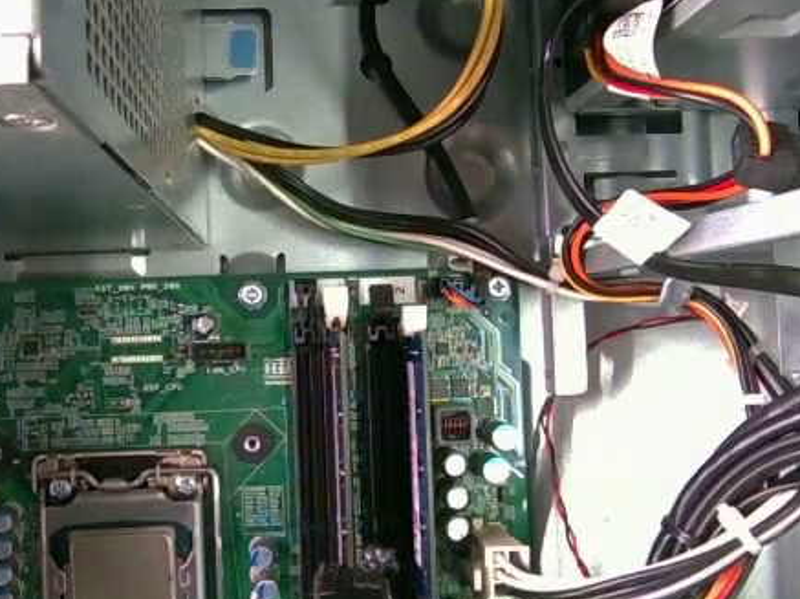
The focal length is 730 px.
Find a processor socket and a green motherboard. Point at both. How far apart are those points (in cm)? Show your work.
Processor socket: at (123, 579), depth ≈ 20.4 cm
Green motherboard: at (145, 376), depth ≈ 21.2 cm
Gap across the image ≈ 5.7 cm
Depth gap = 21.2 - 20.4 = 0.8 cm
Total distance = √(gap across the image² + depth gap²) = √(5.7² + 0.8²) = 5.8 cm
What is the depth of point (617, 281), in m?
0.20
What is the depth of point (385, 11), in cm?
22.7
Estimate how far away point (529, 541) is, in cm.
22.1
